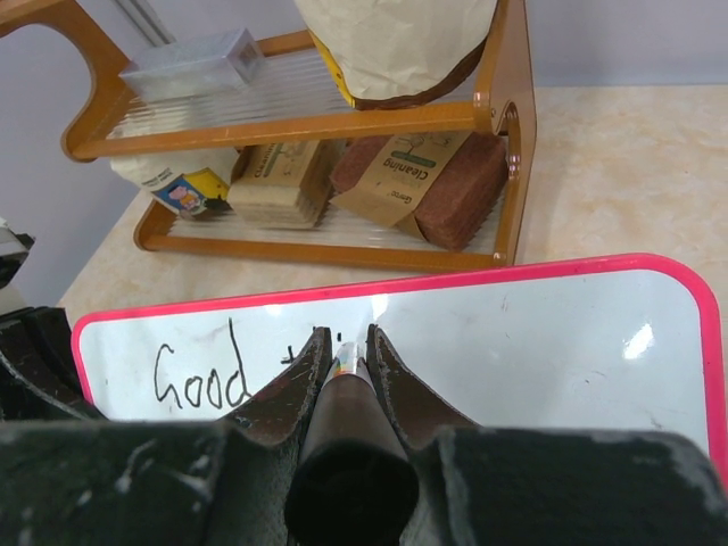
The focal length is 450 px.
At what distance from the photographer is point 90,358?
0.293 metres

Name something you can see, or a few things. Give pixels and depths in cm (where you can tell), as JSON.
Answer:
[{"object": "black marker", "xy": [346, 454]}, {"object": "whiteboard", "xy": [535, 341], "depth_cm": 18.6}]

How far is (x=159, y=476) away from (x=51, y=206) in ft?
2.596

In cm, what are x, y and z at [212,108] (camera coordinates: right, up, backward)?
(-15.7, 17.3, -45.7)

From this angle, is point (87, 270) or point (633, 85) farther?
point (87, 270)

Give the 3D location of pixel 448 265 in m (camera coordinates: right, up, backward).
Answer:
(0.077, 0.010, -0.404)

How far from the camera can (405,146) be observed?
42.5cm

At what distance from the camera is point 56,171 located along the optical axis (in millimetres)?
665

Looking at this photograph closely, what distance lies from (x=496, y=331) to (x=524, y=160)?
27.3 cm

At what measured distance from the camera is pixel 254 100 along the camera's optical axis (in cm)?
42.6

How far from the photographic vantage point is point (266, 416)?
0.081m

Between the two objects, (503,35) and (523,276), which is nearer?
(523,276)

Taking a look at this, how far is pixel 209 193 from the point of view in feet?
1.820

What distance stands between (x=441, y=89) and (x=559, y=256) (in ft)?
0.603

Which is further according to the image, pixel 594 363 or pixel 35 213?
pixel 35 213

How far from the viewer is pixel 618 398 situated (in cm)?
17.7

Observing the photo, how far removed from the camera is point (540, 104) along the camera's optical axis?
1.596 feet

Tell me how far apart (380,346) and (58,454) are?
0.320 feet
